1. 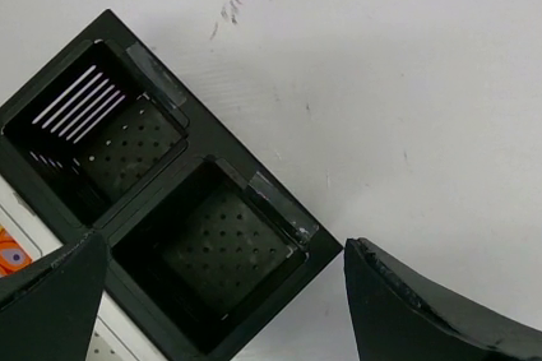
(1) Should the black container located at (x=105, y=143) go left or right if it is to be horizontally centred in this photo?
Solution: right
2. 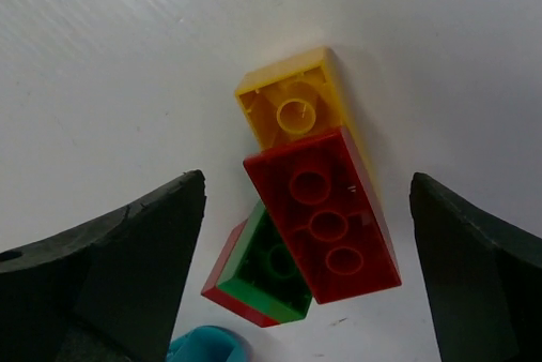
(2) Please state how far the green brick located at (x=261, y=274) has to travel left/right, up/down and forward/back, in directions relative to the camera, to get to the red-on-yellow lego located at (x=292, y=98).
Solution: 0.5in to the right, 2.5in up, 0.7in back
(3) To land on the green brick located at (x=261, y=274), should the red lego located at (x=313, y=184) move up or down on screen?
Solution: down
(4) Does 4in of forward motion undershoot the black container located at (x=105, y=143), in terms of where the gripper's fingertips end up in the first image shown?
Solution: yes
